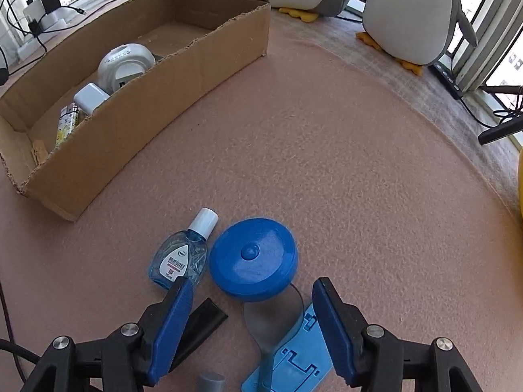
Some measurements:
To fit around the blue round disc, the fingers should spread 48 millimeters.
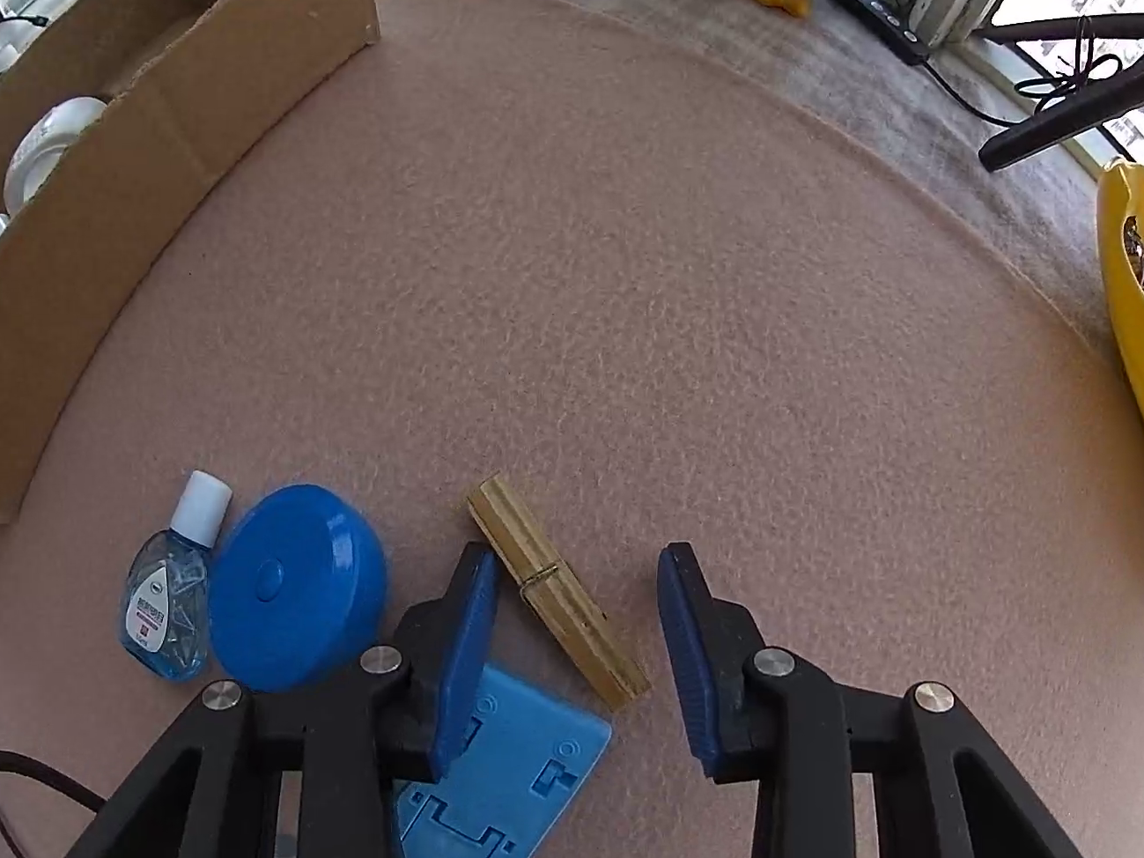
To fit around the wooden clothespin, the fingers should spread 12 millimeters.
